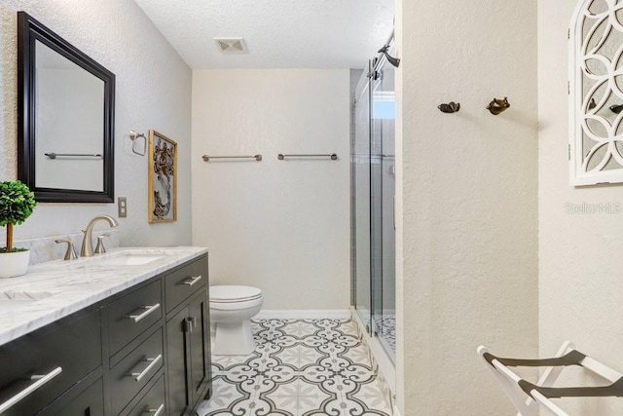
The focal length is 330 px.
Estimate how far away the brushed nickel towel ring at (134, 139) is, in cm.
204.6
